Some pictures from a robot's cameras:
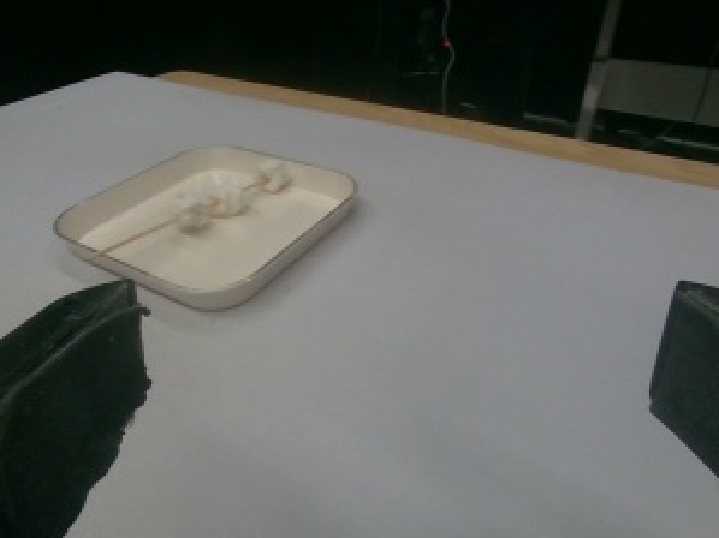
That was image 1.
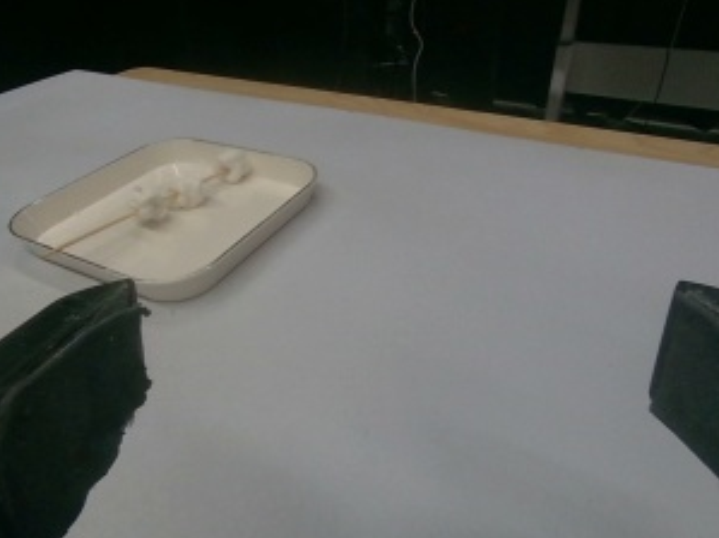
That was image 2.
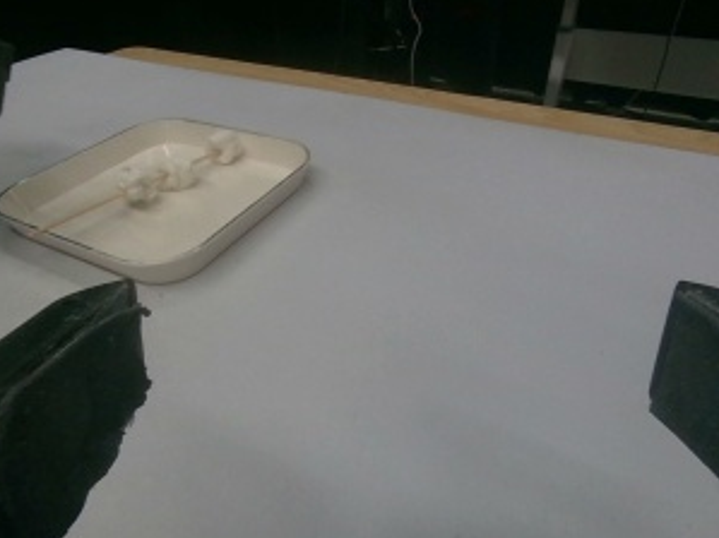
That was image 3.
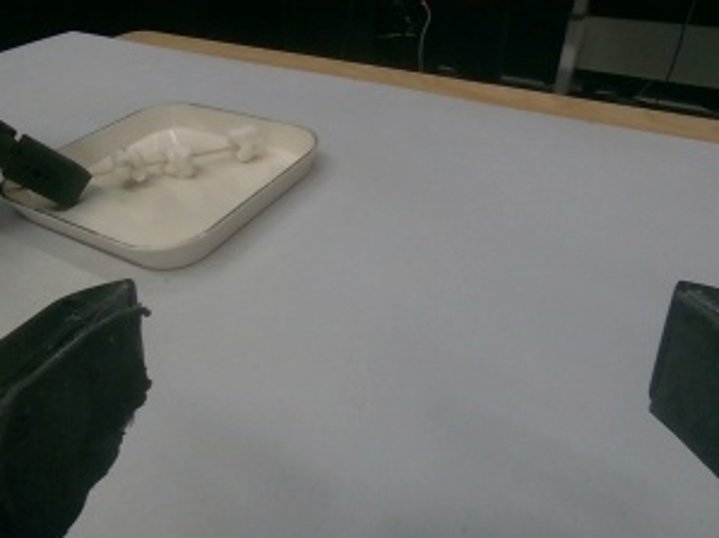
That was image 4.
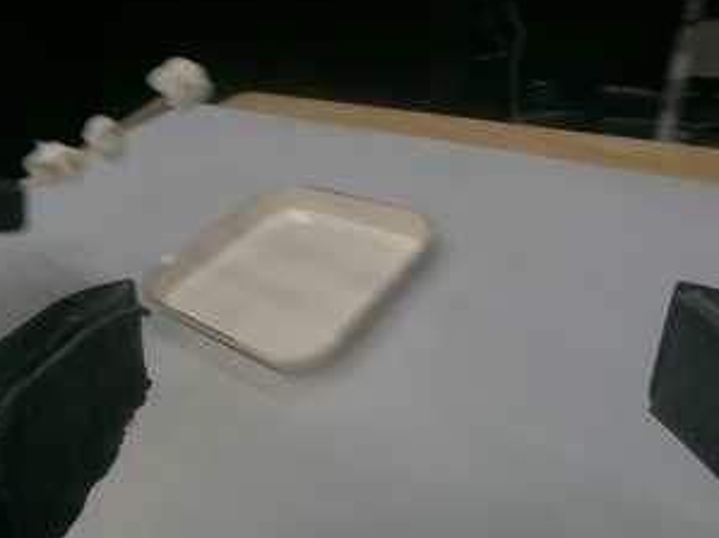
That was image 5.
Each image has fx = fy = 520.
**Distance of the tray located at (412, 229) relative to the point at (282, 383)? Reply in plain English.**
About 139 millimetres.

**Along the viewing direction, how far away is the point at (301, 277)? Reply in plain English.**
338 millimetres, roughly.

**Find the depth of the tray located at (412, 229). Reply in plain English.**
Close to 351 millimetres.

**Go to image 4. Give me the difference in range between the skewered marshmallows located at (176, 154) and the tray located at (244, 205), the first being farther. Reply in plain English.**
It's 77 millimetres deeper.

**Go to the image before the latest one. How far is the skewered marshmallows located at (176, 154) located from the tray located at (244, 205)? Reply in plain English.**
It's about 109 millimetres.

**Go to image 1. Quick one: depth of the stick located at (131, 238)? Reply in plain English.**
Estimated at 321 millimetres.

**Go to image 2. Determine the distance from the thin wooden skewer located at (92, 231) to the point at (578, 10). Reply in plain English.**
Roughly 1581 millimetres.

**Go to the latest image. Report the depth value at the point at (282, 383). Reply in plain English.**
Its depth is about 271 millimetres.

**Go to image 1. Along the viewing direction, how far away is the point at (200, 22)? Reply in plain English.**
Approximately 1344 millimetres.

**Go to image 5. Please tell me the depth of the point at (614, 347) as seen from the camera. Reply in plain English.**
That's 261 millimetres.

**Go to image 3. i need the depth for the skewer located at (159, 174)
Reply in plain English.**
It's 351 millimetres away.

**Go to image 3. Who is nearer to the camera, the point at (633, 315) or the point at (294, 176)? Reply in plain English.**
The point at (633, 315) is the nearer one.

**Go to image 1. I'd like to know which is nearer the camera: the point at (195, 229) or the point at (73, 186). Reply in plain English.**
Closer: the point at (195, 229)

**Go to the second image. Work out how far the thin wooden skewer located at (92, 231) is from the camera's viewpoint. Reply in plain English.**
320 millimetres from the camera.

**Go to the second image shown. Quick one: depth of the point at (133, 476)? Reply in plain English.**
About 188 millimetres.

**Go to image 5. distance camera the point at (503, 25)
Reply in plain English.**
1718 millimetres from the camera.

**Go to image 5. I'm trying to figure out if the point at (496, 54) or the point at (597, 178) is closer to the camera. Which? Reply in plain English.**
The point at (597, 178), I think.

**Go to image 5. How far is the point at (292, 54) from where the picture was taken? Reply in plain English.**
It's roughly 1559 millimetres from the lens.

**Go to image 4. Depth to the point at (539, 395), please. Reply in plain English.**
About 200 millimetres.

